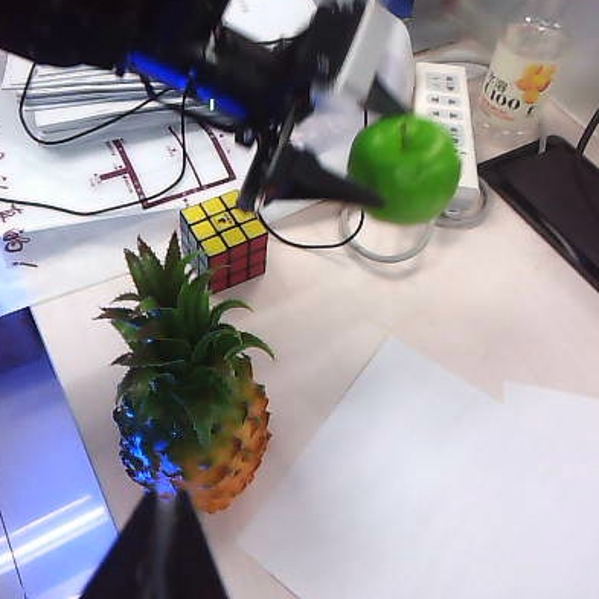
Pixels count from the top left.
Where, right or left, would the pineapple be in a left-right mirrored copy of the picture?
Answer: right
To help someone find the bottle located at <531, 46>, should I tell them to look left of the apple in the image?
Answer: no
Which is horizontally closer to the left edge of the image, the apple or the bottle located at <531, 46>?
Answer: the apple
Taking image rows numbered from the bottom, is the row of the bottle located at <531, 46> minus the row of the pineapple negative or positive?
Answer: positive
If you stood in front of the camera facing into its lens, which hand would be on the side of the pineapple: left or right?
Answer: right
Which of the apple or the bottle located at <531, 46> leaves more empty space between itself and the top of the image?
Answer: the apple
